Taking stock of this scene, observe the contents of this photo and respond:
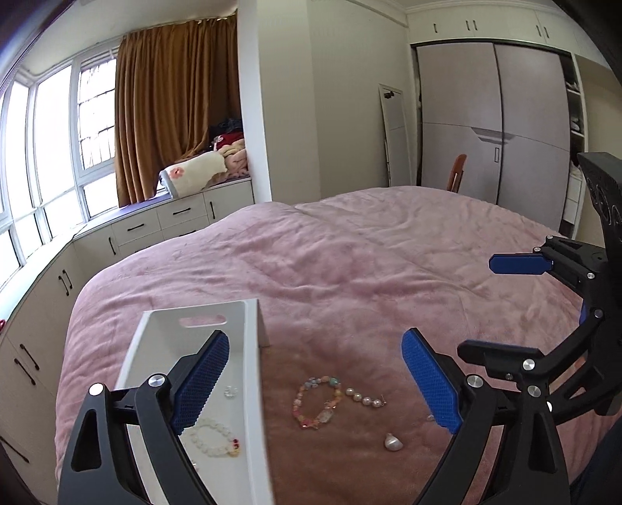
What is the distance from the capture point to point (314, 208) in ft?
3.083

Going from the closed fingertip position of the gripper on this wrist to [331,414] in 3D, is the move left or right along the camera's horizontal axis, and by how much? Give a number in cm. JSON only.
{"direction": "right", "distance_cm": 2.3}

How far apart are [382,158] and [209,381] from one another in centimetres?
228.9

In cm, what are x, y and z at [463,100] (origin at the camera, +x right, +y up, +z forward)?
(143.3, 159.8, 151.3)

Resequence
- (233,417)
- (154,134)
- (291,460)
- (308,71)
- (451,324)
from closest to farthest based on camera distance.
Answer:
(291,460), (233,417), (451,324), (308,71), (154,134)

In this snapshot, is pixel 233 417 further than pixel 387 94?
No

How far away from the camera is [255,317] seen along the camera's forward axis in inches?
11.49

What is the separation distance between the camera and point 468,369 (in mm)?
269

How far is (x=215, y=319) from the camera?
13.20 inches

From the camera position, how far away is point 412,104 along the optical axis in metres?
1.922

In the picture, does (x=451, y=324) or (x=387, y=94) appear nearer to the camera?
(x=451, y=324)

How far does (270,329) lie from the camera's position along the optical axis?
1.292 ft

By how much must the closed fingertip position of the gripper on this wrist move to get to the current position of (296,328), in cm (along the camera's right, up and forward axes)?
(-2.9, -6.7, 26.3)

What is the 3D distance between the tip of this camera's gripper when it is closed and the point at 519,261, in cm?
17.9

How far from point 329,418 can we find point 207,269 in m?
0.465

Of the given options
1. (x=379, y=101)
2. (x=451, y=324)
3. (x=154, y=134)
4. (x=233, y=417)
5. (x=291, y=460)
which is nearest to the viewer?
(x=291, y=460)

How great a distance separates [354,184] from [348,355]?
1831 millimetres

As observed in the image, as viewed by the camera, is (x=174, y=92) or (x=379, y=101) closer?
(x=174, y=92)

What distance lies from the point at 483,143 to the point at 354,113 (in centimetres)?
124.9

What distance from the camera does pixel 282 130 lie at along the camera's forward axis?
128.8cm

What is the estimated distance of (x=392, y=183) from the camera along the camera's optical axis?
2.100 m

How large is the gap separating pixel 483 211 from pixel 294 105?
1.241 metres

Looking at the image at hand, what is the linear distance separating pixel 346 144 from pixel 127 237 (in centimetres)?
179.3

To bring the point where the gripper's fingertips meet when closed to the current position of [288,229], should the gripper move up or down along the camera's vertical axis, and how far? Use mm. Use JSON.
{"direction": "up", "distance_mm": 139}

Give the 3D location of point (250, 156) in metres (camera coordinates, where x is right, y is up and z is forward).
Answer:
(-0.445, 0.791, 1.518)

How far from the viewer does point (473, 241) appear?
65.1cm

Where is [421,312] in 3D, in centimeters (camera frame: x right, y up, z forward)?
(18.2, -7.4, 36.7)
